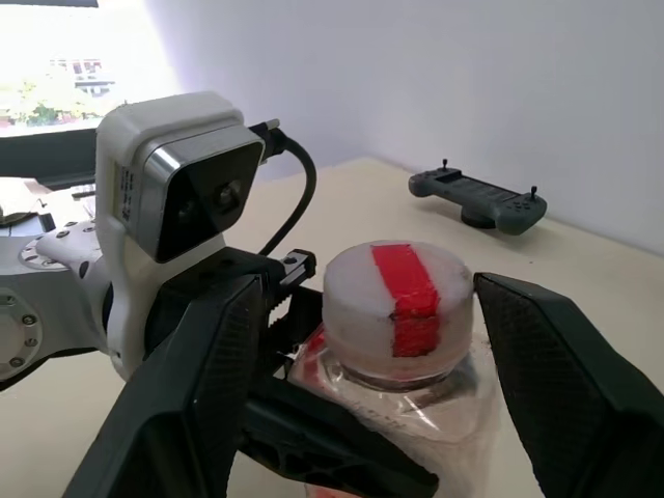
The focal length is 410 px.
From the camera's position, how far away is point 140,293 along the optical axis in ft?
0.45

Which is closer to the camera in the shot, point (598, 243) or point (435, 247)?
point (435, 247)

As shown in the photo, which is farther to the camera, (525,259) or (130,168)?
(525,259)

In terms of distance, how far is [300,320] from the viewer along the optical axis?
0.17 metres

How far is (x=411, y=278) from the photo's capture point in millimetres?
96

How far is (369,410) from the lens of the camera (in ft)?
0.33

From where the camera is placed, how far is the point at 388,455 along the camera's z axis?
0.10 m

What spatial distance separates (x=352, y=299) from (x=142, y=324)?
8.9cm

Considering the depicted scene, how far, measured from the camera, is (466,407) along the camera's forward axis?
3.93 inches

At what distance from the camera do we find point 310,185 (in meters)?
0.22

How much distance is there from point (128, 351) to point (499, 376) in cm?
12.1

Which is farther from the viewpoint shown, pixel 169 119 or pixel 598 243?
pixel 598 243

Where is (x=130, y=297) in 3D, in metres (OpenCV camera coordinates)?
(-0.067, 0.016, 0.137)

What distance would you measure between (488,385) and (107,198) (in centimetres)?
11.9

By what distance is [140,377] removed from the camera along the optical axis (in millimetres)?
63

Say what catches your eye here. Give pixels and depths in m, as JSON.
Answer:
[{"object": "cap", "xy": [398, 302], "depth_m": 0.089}]

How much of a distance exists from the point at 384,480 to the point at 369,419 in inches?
0.54

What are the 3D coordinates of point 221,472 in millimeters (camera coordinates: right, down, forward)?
(-18, 38, 68)
